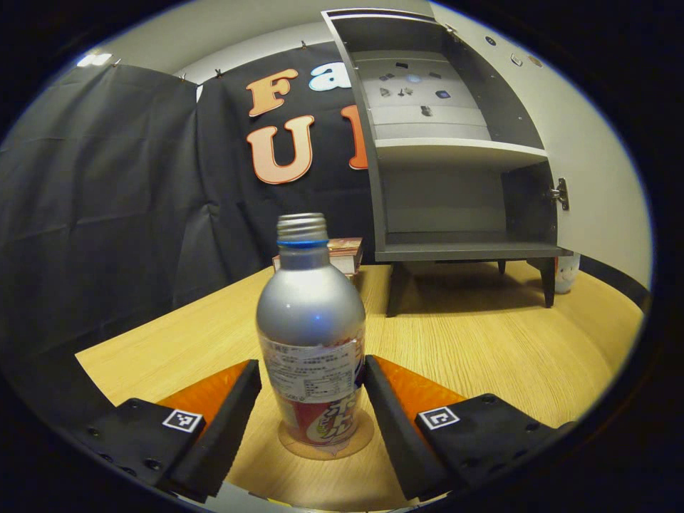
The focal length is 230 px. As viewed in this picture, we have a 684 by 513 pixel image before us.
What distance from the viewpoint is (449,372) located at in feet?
0.744

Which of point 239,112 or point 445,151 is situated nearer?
point 445,151

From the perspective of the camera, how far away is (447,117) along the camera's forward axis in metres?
0.508

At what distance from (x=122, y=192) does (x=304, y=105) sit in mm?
790

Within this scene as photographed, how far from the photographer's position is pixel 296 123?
0.732 metres

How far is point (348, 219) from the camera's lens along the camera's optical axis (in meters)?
0.781

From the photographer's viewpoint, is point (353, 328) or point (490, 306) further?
point (490, 306)

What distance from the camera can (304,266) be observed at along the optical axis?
0.368ft

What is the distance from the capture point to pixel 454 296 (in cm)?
45.1

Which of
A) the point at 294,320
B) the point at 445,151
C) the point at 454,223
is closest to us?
the point at 294,320

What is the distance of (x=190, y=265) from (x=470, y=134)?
1140 mm

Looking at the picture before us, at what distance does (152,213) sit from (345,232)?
2.404ft

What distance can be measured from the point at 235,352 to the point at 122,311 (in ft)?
2.009

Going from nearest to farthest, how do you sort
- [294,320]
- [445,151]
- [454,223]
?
[294,320], [445,151], [454,223]

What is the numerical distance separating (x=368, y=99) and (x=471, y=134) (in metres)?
0.335

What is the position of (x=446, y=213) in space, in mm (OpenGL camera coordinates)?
(279, 127, -550)

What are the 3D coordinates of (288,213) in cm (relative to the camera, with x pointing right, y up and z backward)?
(-20.1, 18.7, -83.1)

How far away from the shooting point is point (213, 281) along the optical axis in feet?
2.889

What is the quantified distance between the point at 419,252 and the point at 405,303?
0.536ft

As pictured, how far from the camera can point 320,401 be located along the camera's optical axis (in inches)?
4.28

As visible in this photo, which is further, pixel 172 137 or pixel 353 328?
pixel 172 137

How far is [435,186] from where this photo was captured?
537mm

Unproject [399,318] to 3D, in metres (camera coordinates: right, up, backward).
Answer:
(0.107, -0.127, -0.393)
